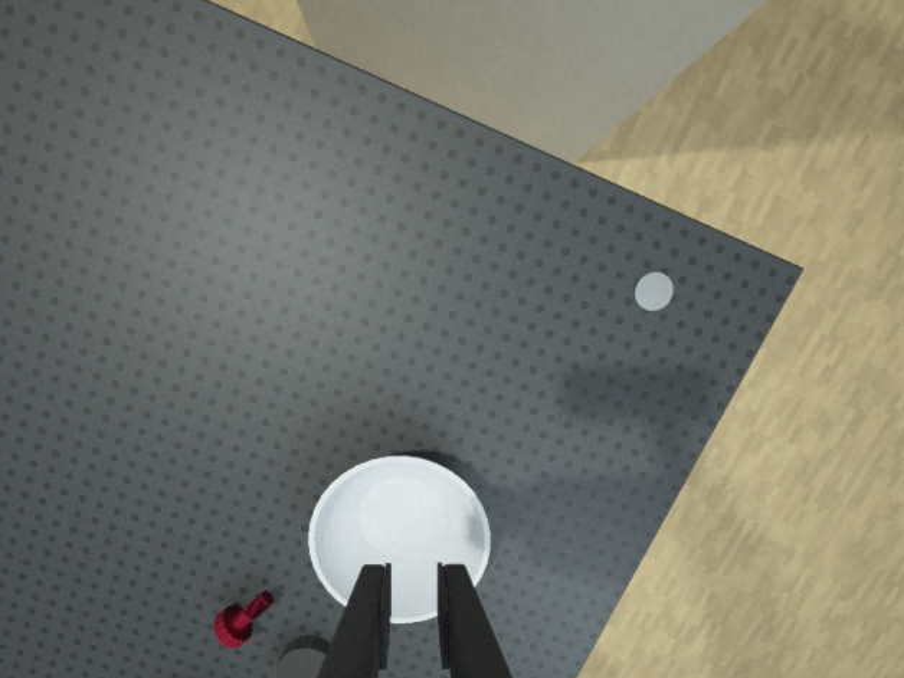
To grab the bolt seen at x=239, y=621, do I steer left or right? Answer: Left.
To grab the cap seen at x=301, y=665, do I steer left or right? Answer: Left.
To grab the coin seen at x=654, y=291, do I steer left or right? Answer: Right.
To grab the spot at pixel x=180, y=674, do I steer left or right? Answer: Left.
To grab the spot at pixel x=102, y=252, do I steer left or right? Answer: Left.
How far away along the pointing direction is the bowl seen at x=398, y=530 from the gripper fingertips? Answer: 15.0 centimetres.
